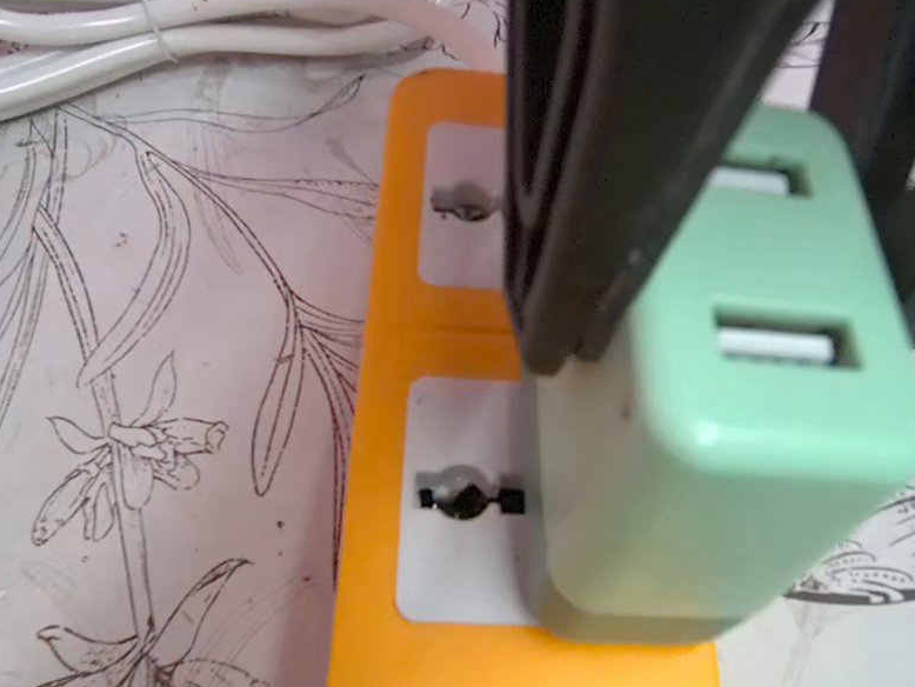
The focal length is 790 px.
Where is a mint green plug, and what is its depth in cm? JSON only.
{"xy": [743, 428], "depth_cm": 6.1}
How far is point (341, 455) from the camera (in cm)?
15.9
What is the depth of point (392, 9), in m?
0.221
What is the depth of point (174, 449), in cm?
16.1
